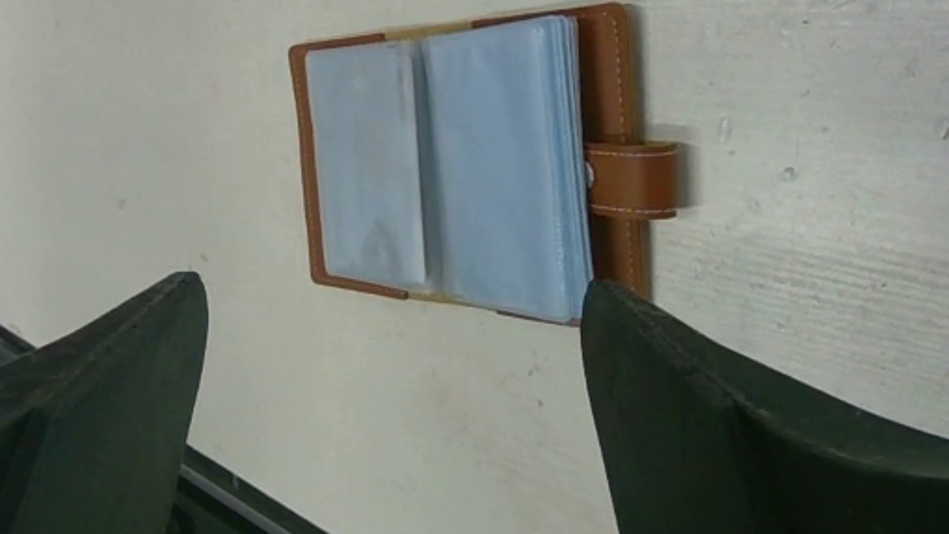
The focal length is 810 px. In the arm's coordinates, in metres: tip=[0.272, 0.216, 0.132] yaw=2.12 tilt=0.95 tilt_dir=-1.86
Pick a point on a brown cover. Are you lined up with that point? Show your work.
Brown cover: at (635, 166)
Spot straight below the gripper: (673, 189)
Gap right in the picture ≈ -0.010 m
Gap up in the picture ≈ 0.007 m
Picture right, in the arm's axes = (cos(yaw), sin(yaw)) = (cos(2.12), sin(2.12)) = (-0.522, 0.853)
Picture up, in the arm's axes = (-sin(yaw), cos(yaw)) = (-0.853, -0.522)
Move = gap right × picture right + gap up × picture up = -0.010 × (-0.522, 0.853) + 0.007 × (-0.853, -0.522) = (-0.001, -0.012) m
New position = tip + move = (0.272, 0.216) + (-0.001, -0.012) = (0.271, 0.204) m
Distance to move = √((-0.001)² + (-0.012)²) = 0.012 m
Lined up (within 0.02 m)? 0.012 < 0.02, so yes
